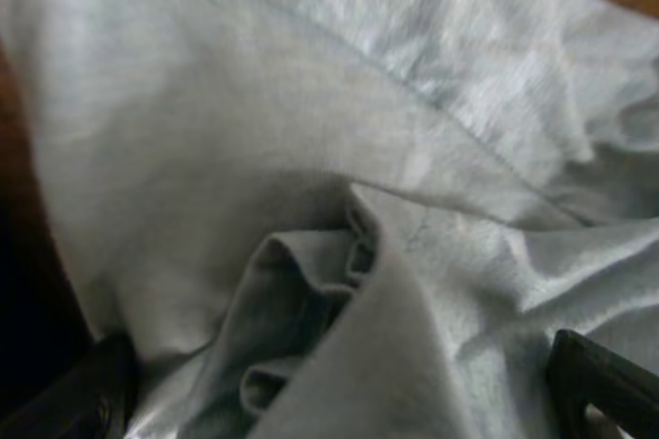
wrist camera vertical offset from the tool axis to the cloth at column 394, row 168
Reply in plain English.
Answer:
Estimate: 32 millimeters up.
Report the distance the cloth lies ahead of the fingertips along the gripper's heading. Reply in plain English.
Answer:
Still 32 millimeters.
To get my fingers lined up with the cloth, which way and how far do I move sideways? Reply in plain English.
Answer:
From here, 14 millimeters right.
